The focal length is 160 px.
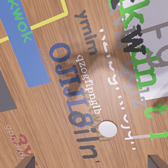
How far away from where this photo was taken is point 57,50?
0.556ft

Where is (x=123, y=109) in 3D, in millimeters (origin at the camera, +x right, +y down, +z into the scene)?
(43, 28, 171)

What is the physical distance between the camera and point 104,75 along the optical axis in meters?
0.16

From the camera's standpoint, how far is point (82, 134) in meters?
0.20

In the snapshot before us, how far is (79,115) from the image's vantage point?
187 millimetres

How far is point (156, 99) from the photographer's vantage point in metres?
0.16

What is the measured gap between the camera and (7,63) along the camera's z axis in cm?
19.1

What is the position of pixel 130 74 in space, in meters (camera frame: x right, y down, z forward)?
(0.047, -0.010, 0.157)

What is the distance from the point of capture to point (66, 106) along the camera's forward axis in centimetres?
18.8

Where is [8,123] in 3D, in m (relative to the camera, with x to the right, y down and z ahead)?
(-0.108, 0.056, 0.222)

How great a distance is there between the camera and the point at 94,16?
0.15 metres

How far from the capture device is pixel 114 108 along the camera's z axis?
173 mm

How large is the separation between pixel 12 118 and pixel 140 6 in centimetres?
20.6
